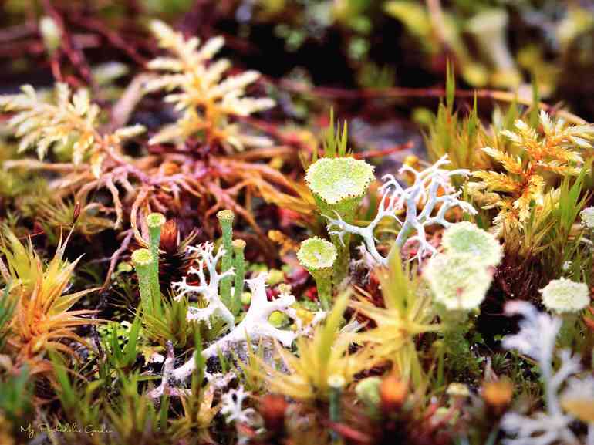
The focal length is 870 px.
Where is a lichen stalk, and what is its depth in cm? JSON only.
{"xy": [154, 253], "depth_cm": 11.2}
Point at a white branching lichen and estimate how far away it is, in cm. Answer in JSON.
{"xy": [410, 204], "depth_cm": 11.1}
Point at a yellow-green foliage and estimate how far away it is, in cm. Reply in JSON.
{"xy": [398, 318], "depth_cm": 10.3}
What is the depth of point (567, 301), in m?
0.101
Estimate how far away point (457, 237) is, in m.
0.106
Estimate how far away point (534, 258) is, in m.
0.116
